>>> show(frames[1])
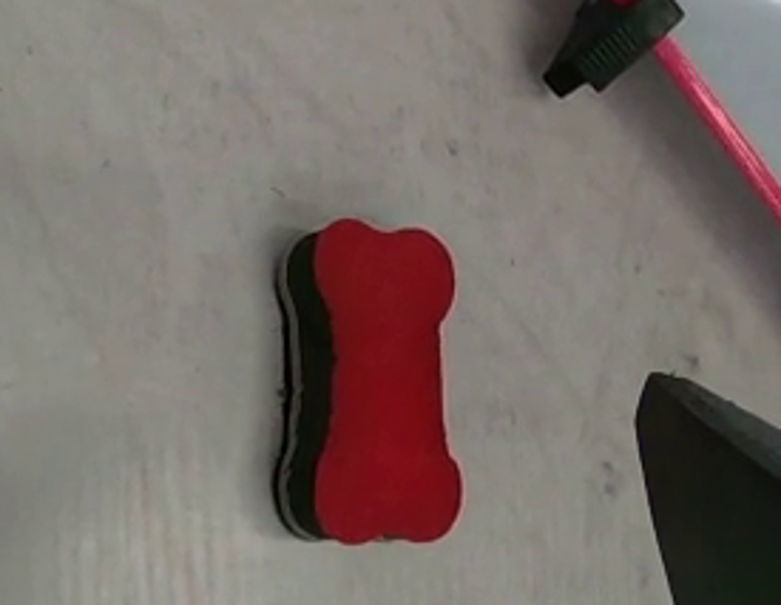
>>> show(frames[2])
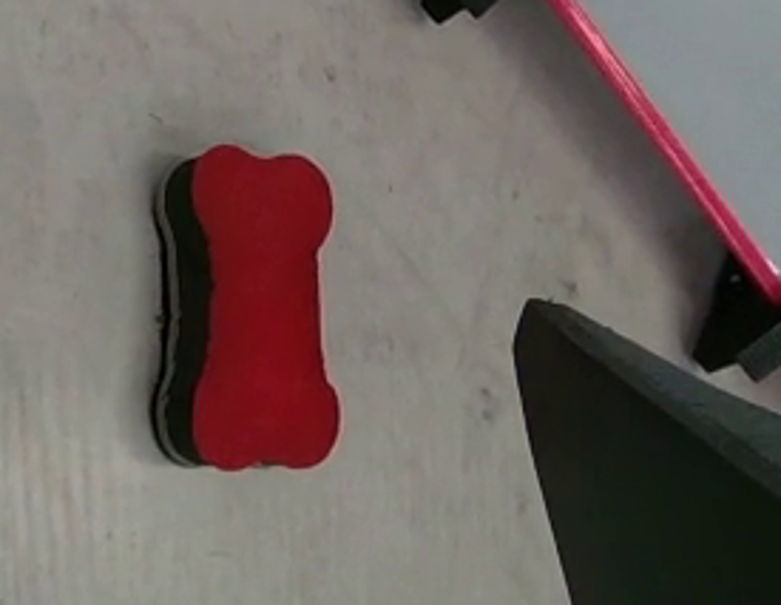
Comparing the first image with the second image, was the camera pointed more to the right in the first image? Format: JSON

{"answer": "no"}

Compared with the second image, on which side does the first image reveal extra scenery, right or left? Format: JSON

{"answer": "left"}

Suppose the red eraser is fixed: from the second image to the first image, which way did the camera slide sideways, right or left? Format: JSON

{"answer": "left"}

